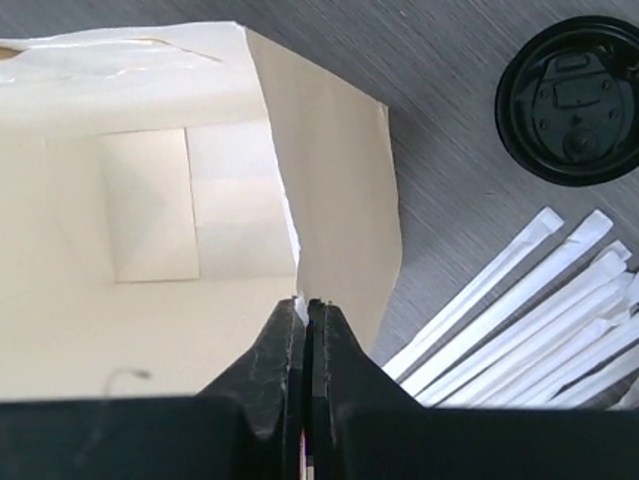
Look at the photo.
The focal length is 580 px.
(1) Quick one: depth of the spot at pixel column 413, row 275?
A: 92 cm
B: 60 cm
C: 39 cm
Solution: C
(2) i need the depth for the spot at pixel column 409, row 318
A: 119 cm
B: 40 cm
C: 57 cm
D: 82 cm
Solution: B
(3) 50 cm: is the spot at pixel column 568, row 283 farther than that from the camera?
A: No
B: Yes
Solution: A
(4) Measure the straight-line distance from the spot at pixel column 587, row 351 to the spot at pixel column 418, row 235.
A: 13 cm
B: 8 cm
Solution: A
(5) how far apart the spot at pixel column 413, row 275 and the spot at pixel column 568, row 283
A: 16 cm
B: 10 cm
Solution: B
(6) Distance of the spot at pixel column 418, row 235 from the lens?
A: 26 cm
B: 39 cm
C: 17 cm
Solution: B
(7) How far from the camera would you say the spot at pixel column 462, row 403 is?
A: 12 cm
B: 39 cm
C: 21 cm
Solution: B
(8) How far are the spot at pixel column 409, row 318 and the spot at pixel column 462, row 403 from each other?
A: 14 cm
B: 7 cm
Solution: B
